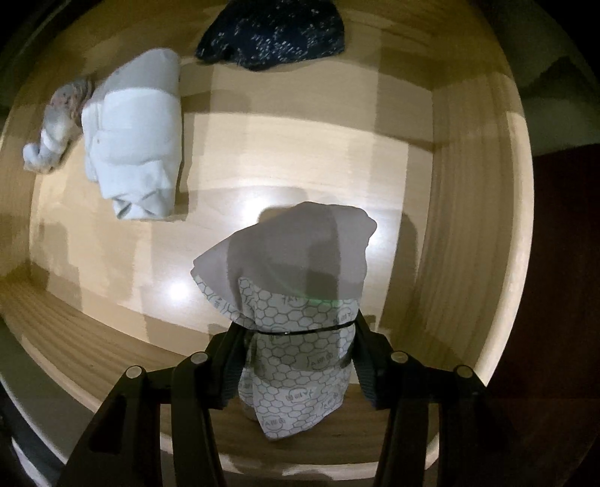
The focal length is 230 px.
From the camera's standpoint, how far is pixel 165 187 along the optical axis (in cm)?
11.5

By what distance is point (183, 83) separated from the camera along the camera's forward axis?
0.109 m

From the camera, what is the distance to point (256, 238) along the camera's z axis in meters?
0.094

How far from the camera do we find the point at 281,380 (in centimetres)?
9.1

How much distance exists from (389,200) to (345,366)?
96 millimetres

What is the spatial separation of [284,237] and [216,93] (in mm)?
107

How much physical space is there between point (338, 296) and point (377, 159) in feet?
0.282

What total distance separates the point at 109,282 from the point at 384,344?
7.55 inches

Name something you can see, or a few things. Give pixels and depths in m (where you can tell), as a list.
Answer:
- drawer [468, 209]
- small patterned roll [56, 124]
- grey underwear [300, 284]: 0.091 m

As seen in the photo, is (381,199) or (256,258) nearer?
(256,258)

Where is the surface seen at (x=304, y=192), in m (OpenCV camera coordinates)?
(0.003, -0.035, 0.127)

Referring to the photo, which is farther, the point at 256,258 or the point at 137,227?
the point at 137,227

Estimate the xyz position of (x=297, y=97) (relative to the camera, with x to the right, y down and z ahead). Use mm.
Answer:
(-1, -95, 116)

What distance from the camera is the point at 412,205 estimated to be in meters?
0.129

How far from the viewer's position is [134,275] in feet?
0.444

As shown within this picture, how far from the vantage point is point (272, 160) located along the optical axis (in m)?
0.123

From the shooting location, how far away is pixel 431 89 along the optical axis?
11.5cm
